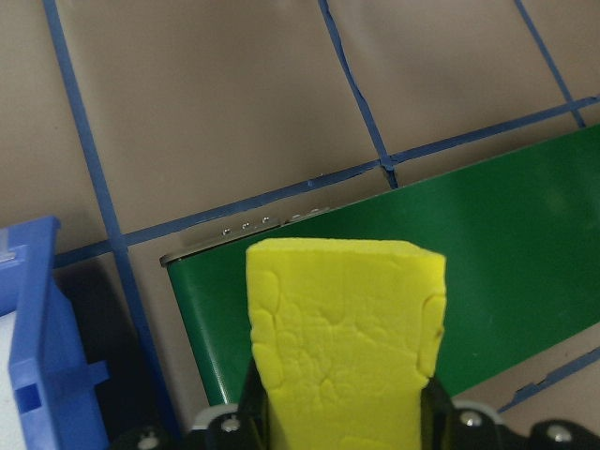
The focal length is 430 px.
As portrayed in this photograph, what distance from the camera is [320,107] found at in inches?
15.86

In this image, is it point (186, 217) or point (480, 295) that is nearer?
point (480, 295)

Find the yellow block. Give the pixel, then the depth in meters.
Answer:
(344,333), 0.128 meters

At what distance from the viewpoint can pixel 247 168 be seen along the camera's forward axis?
1.228ft

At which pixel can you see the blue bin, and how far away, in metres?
(37, 367), 0.189 metres

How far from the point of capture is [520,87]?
18.04 inches

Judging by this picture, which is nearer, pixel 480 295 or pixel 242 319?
pixel 242 319

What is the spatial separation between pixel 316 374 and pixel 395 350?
2.4cm

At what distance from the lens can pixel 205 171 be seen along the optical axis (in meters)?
0.366

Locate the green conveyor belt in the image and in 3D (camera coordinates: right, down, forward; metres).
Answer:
[506,243], at (0.158, 0.014, 0.337)

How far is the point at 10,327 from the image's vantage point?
11.28 inches

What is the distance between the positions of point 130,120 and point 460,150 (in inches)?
11.99

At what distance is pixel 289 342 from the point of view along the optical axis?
0.423 ft

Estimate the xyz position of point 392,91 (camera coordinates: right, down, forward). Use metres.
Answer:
(0.087, -0.131, 0.424)

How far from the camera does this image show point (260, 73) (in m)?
0.398

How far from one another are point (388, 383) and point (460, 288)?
210 mm

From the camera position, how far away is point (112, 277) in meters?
0.331

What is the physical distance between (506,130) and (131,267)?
0.378 m

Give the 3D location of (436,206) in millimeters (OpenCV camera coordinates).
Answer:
(102, -14, 332)

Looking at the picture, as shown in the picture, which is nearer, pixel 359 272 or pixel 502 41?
pixel 359 272
